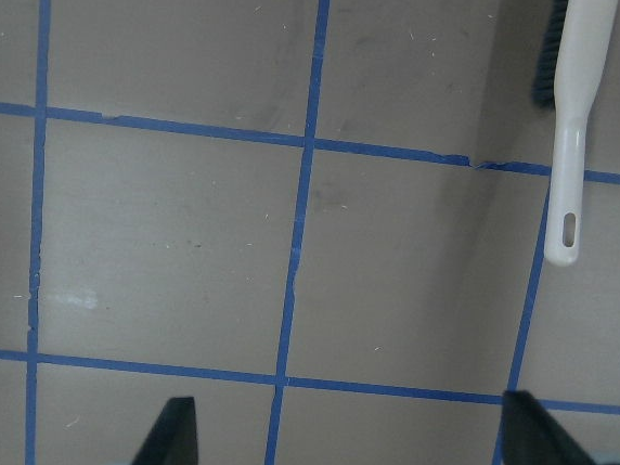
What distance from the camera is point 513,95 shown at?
1.533 feet

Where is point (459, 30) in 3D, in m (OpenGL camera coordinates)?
(0.135, 0.183, -0.454)

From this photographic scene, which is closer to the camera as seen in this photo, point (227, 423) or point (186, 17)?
point (186, 17)

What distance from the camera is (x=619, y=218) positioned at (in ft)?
1.623

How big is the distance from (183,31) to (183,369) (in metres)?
0.323

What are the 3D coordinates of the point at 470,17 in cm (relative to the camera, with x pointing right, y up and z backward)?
(14.5, 19.4, -45.2)

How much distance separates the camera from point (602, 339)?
0.520 m

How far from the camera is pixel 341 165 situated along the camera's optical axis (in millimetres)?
473

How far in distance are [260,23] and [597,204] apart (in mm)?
364

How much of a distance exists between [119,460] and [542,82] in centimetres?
56.3

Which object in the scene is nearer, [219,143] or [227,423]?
[219,143]

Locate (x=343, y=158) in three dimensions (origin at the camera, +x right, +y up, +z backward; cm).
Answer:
(3.1, 6.9, -47.2)

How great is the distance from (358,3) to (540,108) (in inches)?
7.70

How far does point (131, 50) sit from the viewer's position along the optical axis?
0.446 metres

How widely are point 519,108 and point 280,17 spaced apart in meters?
0.236

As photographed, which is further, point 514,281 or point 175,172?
point 514,281

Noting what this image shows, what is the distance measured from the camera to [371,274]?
49.6cm

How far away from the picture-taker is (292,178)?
47.4 cm

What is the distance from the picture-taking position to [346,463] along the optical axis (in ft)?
1.764

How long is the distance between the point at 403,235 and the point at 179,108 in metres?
0.242

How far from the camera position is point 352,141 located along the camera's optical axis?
1.540 ft
